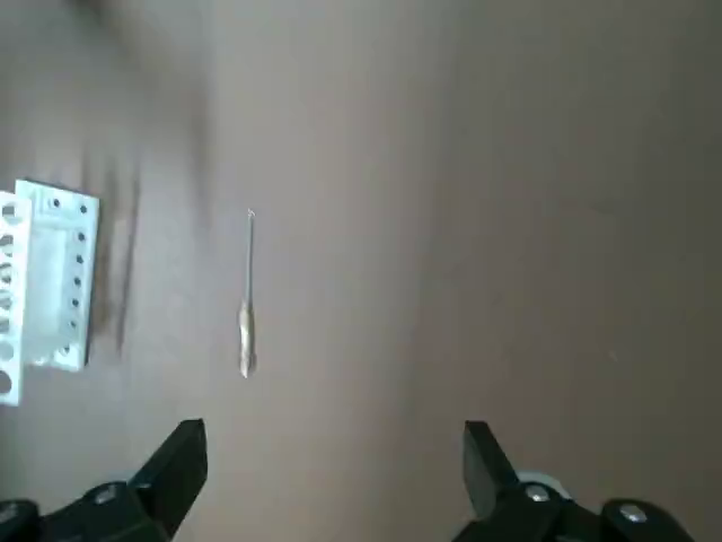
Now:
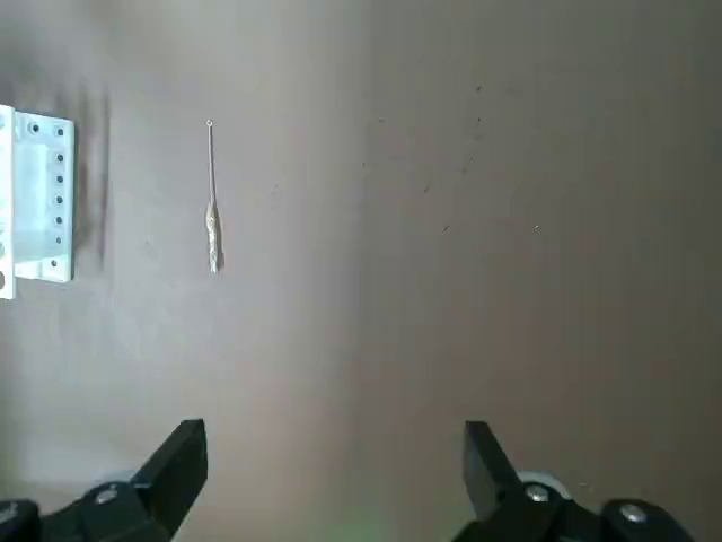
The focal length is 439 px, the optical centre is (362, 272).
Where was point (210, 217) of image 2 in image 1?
[244, 314]
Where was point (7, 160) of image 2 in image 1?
[23, 258]
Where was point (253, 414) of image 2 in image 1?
[274, 526]
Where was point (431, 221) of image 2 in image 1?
[492, 342]
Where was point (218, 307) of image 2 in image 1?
[244, 411]
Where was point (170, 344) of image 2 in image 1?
hidden
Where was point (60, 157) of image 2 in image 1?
[81, 236]
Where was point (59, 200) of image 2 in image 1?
[76, 281]
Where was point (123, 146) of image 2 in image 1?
[152, 229]
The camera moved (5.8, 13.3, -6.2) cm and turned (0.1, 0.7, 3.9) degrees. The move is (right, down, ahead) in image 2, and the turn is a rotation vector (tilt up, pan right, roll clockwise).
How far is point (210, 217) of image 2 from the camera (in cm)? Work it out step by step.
Same point in image 1: (244, 314)
Lens distortion: small
Corrected for the turn = (244, 314) rotated by (-0.1, -0.7, -3.9) degrees = (241, 323)
Shift in y = 323 - 217 = 106 px
Pixels from centre = 323 - 272 = 51 px
Depth = (focal length · move down - pixels from centre · move ahead) / shift = (439 · 13.3 - 51 · (-6.2)) / 106 = (5838.7 - (-316.2)) / 106 = 6154.9 / 106 = 58.1 cm
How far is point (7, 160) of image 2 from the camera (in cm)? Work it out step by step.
Same point in image 1: (23, 258)
Lens distortion: small
Corrected for the turn = (23, 258) rotated by (-0.1, -0.7, -3.9) degrees = (14, 282)
Shift in y = 282 - 160 = 122 px
Pixels from centre = 282 - 272 = 10 px
Depth = (focal length · move down - pixels from centre · move ahead) / shift = (439 · 13.3 - 10 · (-6.2)) / 122 = (5838.7 - (-62)) / 122 = 5900.7 / 122 = 48.4 cm
